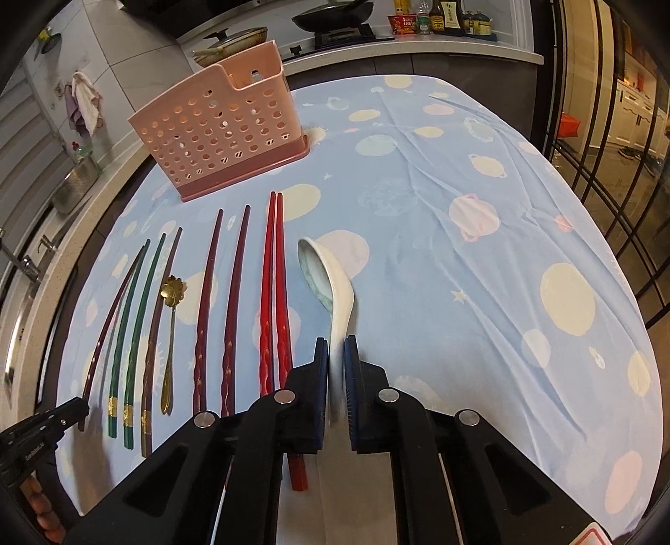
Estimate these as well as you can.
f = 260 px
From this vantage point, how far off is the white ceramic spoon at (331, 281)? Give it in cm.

14.5

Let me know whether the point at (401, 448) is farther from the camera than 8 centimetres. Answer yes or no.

No

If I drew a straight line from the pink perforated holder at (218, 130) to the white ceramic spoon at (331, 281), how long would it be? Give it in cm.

21.9

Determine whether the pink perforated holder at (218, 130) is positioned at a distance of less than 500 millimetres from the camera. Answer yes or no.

Yes

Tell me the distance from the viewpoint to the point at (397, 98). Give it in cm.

33.0

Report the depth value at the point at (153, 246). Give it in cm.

25.7

